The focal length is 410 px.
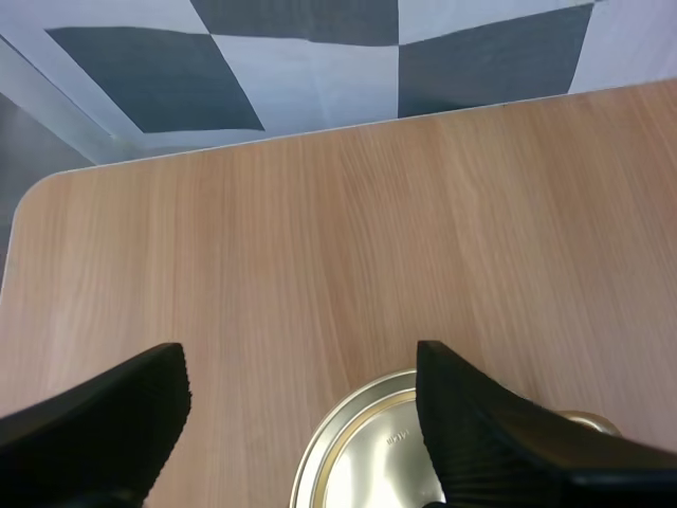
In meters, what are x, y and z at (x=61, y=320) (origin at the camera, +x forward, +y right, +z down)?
(0.368, -0.257, 0.061)

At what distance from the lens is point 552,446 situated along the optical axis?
2.29 inches

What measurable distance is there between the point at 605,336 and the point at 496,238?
10.9cm

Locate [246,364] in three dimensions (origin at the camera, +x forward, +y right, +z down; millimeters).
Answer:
(336, -81, 91)

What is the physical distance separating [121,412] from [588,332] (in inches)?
12.92

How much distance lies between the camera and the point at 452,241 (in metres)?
0.35

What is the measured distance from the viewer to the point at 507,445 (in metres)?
0.06

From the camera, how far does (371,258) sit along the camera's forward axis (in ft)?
1.16

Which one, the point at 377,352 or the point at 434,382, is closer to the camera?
the point at 434,382

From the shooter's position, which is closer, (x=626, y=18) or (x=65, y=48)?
(x=626, y=18)

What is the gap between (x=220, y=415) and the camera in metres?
0.33

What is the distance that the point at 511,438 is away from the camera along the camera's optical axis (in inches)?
2.45

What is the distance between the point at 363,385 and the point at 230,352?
0.11 meters

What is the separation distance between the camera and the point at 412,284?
0.34 metres

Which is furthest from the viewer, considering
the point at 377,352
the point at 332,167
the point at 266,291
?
the point at 332,167

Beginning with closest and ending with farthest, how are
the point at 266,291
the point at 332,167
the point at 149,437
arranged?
the point at 149,437 → the point at 266,291 → the point at 332,167

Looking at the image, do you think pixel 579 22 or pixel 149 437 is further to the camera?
pixel 579 22

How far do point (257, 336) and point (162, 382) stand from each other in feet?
0.81

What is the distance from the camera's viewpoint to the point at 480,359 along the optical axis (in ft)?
1.04

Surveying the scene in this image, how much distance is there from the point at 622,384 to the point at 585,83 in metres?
0.27

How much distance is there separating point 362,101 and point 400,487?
331mm

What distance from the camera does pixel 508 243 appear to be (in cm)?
34.2

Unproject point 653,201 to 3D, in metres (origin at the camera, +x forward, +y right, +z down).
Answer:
(0.339, 0.256, -0.043)
